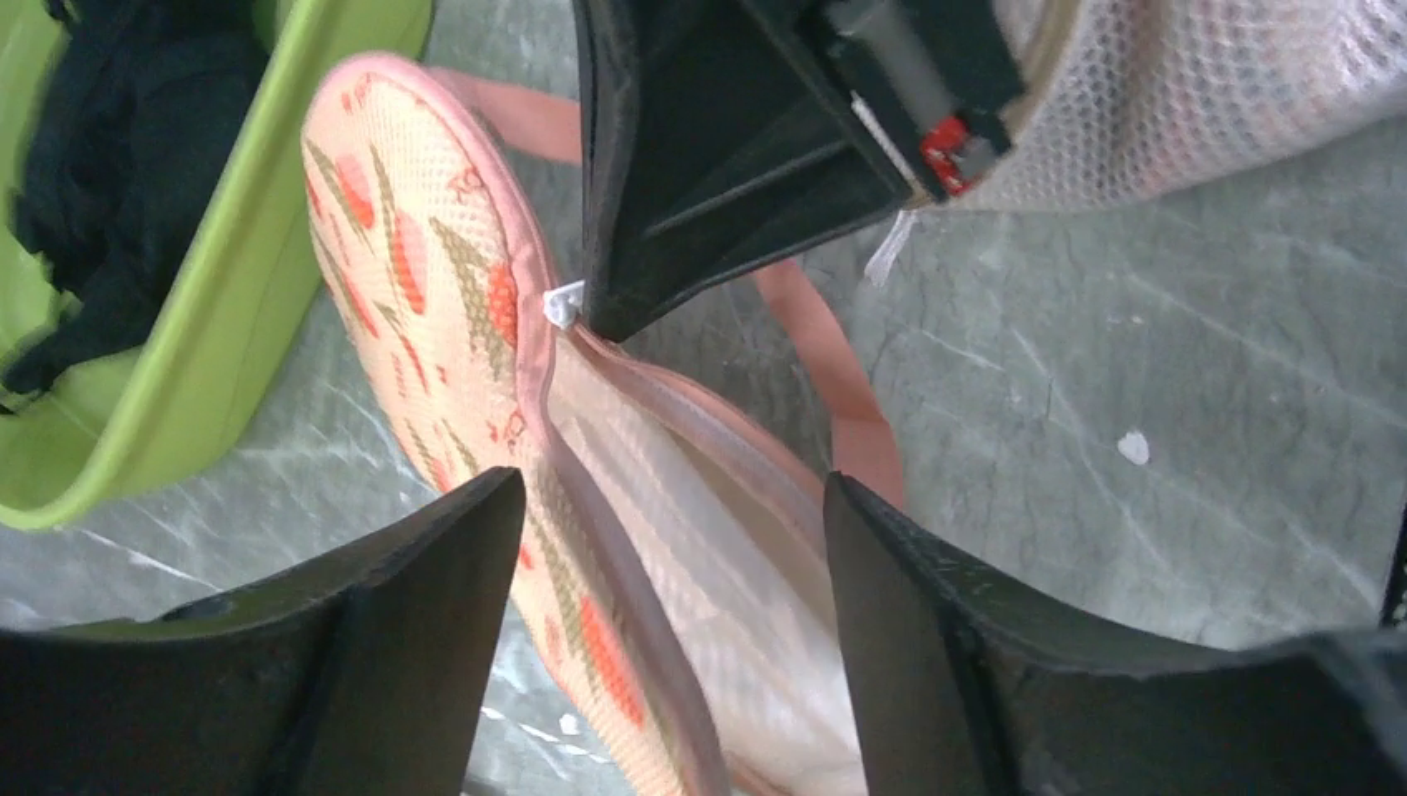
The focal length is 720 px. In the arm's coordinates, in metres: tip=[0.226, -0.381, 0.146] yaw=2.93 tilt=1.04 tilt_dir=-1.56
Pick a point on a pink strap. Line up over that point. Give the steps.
Pink strap: pixel (856, 422)
Where the gripper would land: (721, 486)
Offset right in the picture ≈ 0.017 m
Offset up in the picture ≈ 0.024 m
Picture right, in the arm's axes = (cos(yaw), sin(yaw)) = (cos(2.93), sin(2.93)) = (-0.978, 0.210)
Picture up, in the arm's axes = (-sin(yaw), cos(yaw)) = (-0.210, -0.978)
Move = offset right × picture right + offset up × picture up = 0.017 × (-0.978, 0.210) + 0.024 × (-0.210, -0.978) = (-0.022, -0.020) m
Target = tip + move = (0.226, -0.381) + (-0.022, -0.020) = (0.204, -0.401) m
Length of the move = √((-0.022)² + (-0.020)²) = 0.030 m
Lined up already (within 0.02 m)? 0.030 ≥ 0.02, so no
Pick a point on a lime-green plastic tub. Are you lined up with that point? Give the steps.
Lime-green plastic tub: pixel (143, 415)
Where the gripper would land: (721, 486)
Offset right in the picture ≈ -0.269 m
Offset up in the picture ≈ 0.027 m
Picture right, in the arm's axes = (cos(yaw), sin(yaw)) = (cos(2.93), sin(2.93)) = (-0.978, 0.210)
Picture up, in the arm's axes = (-sin(yaw), cos(yaw)) = (-0.210, -0.978)
Move = offset right × picture right + offset up × picture up = -0.269 × (-0.978, 0.210) + 0.027 × (-0.210, -0.978) = (0.257, -0.083) m
Target = tip + move = (0.226, -0.381) + (0.257, -0.083) = (0.483, -0.464) m
Length of the move = √(0.257² + (-0.083)²) = 0.270 m
Lined up (within 0.02 m)? 0.270 ≥ 0.02, so no
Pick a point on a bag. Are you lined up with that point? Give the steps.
Bag: pixel (705, 506)
Where the gripper would land: (721, 486)
Offset right in the picture ≈ -0.004 m
Offset up in the picture ≈ -0.005 m
Picture right, in the arm's axes = (cos(yaw), sin(yaw)) = (cos(2.93), sin(2.93)) = (-0.978, 0.210)
Picture up, in the arm's axes = (-sin(yaw), cos(yaw)) = (-0.210, -0.978)
Move = offset right × picture right + offset up × picture up = -0.004 × (-0.978, 0.210) + (-0.005) × (-0.210, -0.978) = (0.005, 0.004) m
Target = tip + move = (0.226, -0.381) + (0.005, 0.004) = (0.231, -0.377) m
Length of the move = √(0.005² + 0.004²) = 0.006 m
Lined up (within 0.02 m)? 0.006 < 0.02, so yes
